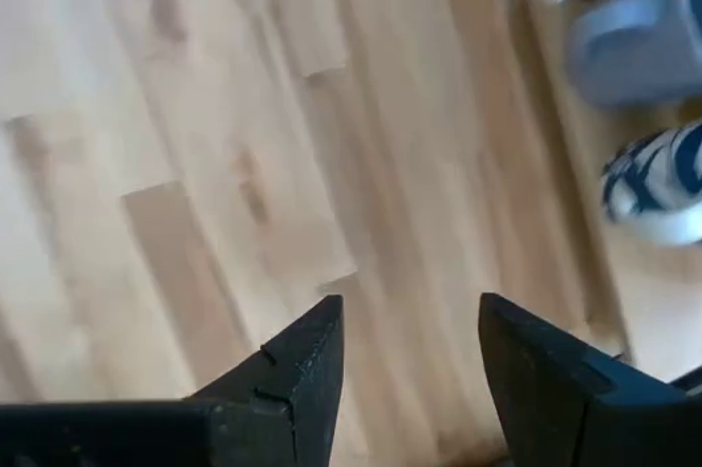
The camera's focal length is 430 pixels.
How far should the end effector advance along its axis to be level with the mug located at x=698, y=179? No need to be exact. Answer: Approx. 13 centimeters.
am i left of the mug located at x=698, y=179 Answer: yep
